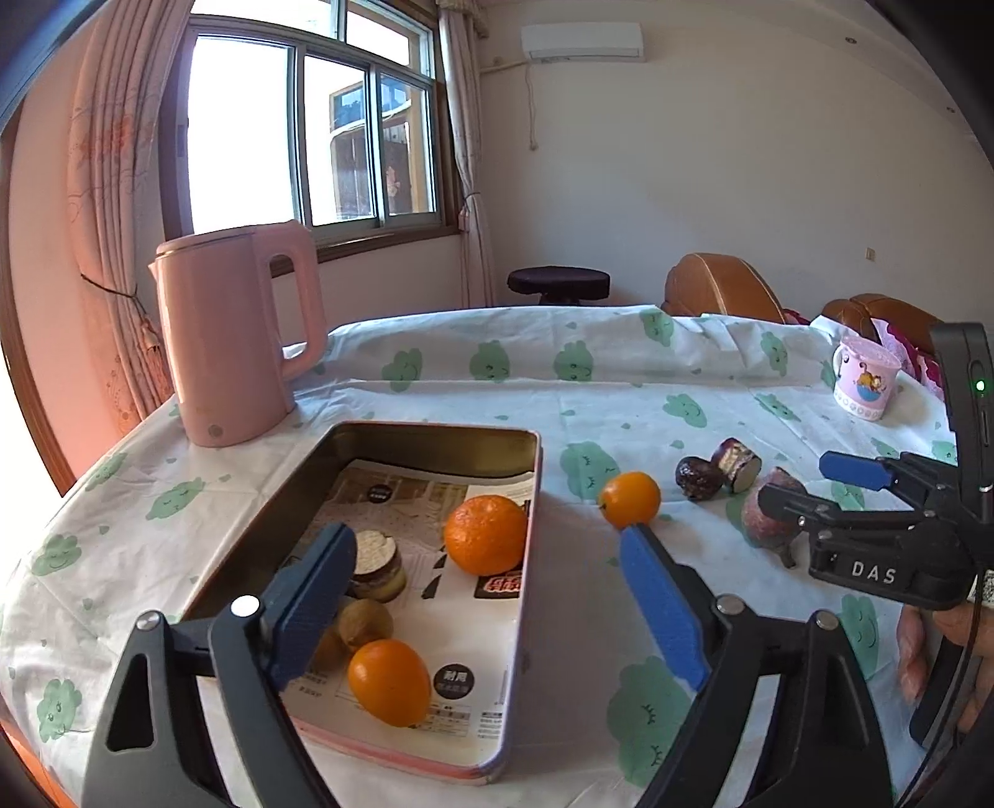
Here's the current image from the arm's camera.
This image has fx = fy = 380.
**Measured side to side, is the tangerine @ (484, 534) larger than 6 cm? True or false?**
false

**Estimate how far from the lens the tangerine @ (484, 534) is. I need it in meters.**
0.184 m

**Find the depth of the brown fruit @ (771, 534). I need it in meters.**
0.173 m

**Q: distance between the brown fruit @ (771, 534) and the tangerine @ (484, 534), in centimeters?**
17.2 cm

